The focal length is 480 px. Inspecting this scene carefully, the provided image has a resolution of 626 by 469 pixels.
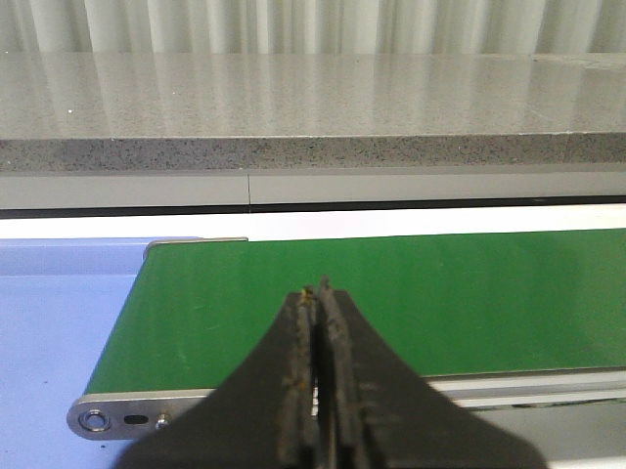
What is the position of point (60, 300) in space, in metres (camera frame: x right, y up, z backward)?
(-0.216, -0.075, -0.413)

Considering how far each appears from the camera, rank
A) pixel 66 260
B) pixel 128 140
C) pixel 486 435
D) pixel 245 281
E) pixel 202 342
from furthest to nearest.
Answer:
pixel 128 140
pixel 66 260
pixel 245 281
pixel 202 342
pixel 486 435

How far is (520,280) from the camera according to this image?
328mm

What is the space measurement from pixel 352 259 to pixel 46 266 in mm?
289

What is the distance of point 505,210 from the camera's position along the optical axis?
568 mm

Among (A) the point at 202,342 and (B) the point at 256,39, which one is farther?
(B) the point at 256,39

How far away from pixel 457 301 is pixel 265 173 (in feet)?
0.992

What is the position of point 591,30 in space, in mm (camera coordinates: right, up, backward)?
(639, 420, -1114)

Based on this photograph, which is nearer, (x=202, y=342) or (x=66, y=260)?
(x=202, y=342)

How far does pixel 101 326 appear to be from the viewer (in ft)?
1.260

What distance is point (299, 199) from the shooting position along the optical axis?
577mm

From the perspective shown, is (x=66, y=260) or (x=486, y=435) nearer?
(x=486, y=435)

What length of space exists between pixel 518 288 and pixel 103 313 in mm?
322

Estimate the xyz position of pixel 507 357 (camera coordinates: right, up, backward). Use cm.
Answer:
(10.6, -7.9, -26.4)

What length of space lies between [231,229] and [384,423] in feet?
1.568

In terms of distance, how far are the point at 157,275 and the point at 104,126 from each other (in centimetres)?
29.5

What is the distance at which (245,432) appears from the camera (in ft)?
0.202

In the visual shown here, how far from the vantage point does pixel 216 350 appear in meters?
0.271

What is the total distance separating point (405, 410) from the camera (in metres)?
0.067

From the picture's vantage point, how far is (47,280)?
438 millimetres

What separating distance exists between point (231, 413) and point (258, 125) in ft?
1.700

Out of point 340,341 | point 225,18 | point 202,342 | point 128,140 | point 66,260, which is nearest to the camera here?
point 340,341

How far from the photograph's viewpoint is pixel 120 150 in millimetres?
525
